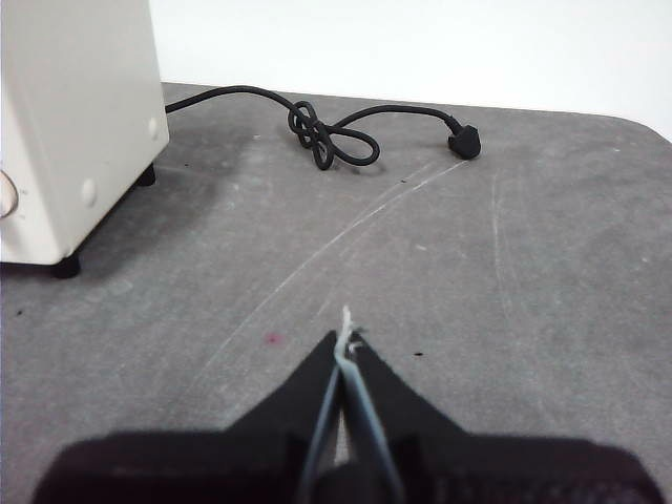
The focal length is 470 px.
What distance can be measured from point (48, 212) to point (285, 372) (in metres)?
0.16

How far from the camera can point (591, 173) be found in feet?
1.76

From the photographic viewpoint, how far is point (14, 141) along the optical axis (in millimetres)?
245

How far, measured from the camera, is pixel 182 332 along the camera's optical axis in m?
0.29

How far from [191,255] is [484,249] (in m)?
0.23

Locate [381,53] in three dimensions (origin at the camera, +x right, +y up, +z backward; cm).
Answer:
(5.4, 28.8, -69.3)

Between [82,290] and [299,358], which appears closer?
[299,358]

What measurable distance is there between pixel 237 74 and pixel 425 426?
733 mm

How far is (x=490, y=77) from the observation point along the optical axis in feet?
2.29

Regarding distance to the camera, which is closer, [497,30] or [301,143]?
[301,143]

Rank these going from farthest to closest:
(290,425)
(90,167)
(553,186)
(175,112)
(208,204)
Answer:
(175,112) > (553,186) > (208,204) > (90,167) > (290,425)

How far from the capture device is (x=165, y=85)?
2.346ft

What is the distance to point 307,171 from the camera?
1.625 feet

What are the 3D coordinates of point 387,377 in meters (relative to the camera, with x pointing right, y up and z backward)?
(0.009, -0.027, -0.099)

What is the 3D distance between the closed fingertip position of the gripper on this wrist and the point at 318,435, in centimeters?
5.1

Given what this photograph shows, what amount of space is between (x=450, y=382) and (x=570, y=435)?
0.214 ft

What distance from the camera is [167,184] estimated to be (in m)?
0.45

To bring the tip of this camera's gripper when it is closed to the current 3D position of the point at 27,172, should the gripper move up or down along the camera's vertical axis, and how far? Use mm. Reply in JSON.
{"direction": "up", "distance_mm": 68}

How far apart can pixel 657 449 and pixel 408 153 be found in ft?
1.27

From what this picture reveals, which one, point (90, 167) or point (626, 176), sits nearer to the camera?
point (90, 167)

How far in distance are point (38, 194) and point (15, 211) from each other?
1.7cm

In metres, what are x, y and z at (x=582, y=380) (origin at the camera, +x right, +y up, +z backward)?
(0.140, -0.077, -0.281)

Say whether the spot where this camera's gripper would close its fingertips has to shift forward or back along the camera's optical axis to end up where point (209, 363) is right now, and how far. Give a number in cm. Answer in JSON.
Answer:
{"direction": "forward", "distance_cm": 13.8}

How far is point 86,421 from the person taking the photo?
0.23 meters

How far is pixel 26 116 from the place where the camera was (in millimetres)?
248

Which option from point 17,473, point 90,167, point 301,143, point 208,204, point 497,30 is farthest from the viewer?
point 497,30

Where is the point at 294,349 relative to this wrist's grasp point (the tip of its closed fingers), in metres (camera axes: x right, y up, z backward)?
(-0.030, -0.034, -0.152)
